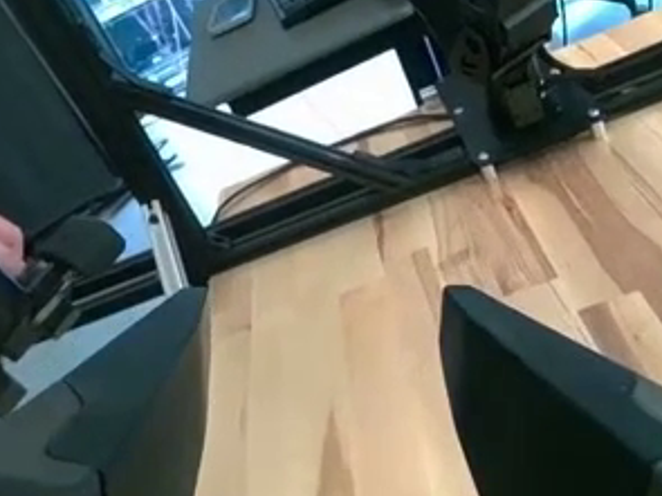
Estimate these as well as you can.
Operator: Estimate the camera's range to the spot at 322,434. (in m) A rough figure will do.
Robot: 0.56 metres.
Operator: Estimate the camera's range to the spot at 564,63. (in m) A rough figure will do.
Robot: 0.81 metres.
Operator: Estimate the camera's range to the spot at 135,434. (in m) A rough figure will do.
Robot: 0.06 metres.
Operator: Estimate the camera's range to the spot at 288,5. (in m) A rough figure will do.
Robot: 1.19 metres.
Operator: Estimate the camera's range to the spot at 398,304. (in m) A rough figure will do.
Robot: 0.64 metres.
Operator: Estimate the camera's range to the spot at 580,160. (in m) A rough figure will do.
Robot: 0.70 metres.
